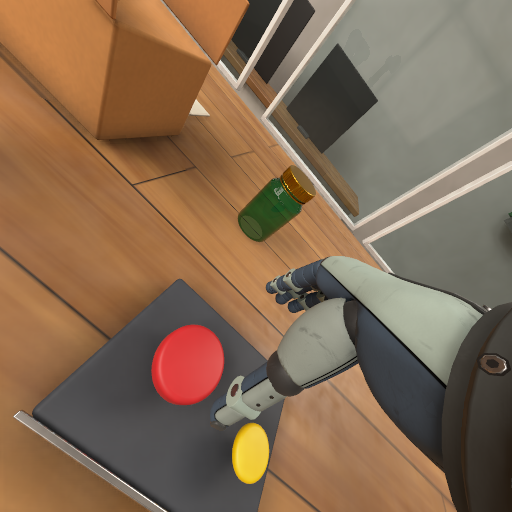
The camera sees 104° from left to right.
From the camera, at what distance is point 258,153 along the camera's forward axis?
59.9 centimetres

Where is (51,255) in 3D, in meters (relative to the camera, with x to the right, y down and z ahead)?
(-0.179, 0.000, 0.173)

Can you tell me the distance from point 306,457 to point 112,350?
0.25 meters

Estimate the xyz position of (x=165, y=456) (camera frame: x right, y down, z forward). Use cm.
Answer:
(-6.3, 14.0, 13.8)

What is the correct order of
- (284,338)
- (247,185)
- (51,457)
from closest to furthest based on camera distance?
(284,338) → (51,457) → (247,185)

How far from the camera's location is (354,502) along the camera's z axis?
0.25 m

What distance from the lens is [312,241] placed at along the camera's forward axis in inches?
21.49

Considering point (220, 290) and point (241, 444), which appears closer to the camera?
point (241, 444)

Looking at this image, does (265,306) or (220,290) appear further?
(265,306)

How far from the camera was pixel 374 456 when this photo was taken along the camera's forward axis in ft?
1.01

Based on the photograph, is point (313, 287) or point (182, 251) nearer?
point (313, 287)

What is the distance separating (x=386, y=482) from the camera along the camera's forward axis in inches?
11.74

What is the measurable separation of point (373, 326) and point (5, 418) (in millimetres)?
214

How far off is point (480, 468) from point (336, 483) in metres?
0.33

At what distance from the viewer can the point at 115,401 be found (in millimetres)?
135

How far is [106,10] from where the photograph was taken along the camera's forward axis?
0.17 m

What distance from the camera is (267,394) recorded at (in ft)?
0.28

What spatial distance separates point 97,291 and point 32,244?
0.06 meters

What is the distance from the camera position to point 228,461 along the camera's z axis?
16.0cm

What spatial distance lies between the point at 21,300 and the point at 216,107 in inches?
24.25

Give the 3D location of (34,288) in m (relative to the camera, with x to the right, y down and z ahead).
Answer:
(-0.175, 0.026, 0.156)

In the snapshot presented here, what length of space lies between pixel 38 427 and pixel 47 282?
10.3 cm

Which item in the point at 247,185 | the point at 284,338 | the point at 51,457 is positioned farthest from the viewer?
the point at 247,185
